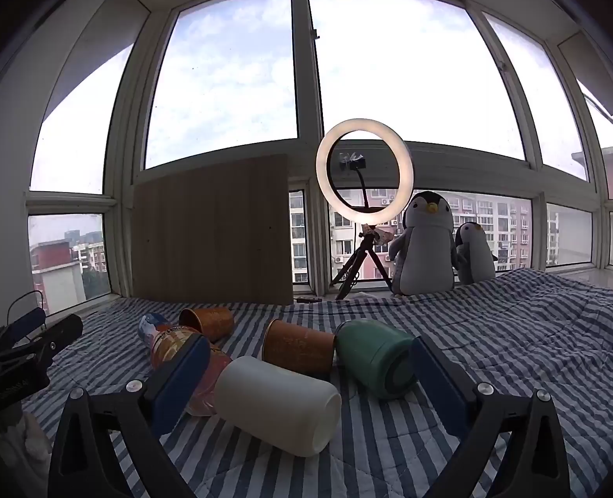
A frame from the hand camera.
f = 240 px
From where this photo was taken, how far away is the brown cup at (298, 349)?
27.1 centimetres
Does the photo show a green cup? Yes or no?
yes
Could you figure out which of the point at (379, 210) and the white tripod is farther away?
white tripod not found
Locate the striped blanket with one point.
(503, 347)
